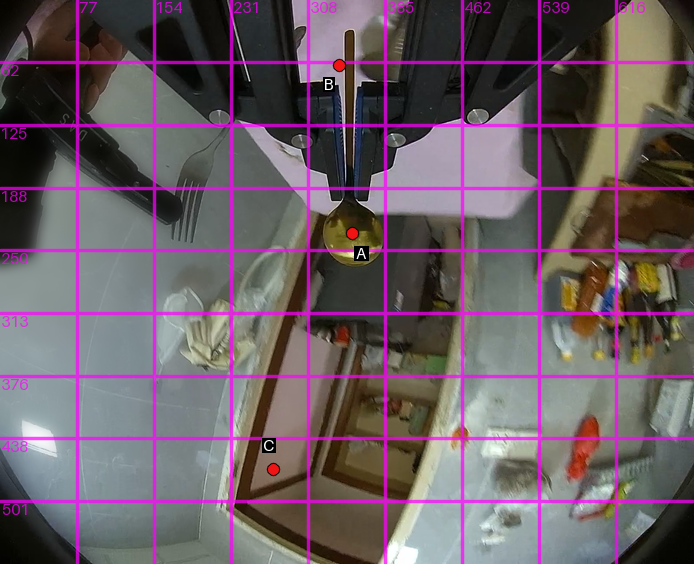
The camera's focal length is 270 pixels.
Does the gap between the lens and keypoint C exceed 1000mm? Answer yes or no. yes
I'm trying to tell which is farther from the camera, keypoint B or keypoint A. keypoint B
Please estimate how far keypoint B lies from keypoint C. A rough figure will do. 1870mm
